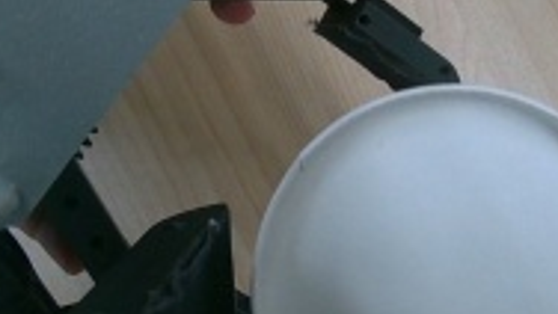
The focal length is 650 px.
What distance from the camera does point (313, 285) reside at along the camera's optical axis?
0.273 ft

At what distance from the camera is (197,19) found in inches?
11.36

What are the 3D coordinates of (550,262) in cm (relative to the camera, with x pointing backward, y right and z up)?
(-8.0, 3.6, -1.4)

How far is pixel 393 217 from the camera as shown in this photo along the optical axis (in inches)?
3.27

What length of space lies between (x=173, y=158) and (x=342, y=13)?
14.2 centimetres

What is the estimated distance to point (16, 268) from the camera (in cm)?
15.2

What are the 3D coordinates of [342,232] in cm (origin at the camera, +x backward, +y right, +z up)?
(-8.4, 0.9, -1.0)

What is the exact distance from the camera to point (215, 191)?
0.919ft

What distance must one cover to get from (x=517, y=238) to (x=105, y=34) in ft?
0.191

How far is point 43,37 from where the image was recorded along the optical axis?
84 mm

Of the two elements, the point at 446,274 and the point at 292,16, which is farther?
the point at 292,16

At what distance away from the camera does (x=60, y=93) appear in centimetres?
8.5

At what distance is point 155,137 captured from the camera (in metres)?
0.286

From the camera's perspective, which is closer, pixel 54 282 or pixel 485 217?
pixel 485 217

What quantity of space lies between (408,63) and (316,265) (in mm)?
93

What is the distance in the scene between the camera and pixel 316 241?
0.084 metres

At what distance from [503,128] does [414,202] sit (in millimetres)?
15

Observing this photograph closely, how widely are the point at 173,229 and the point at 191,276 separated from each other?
0.013 m

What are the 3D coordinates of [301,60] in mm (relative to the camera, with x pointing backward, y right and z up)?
(-279, 11, 40)
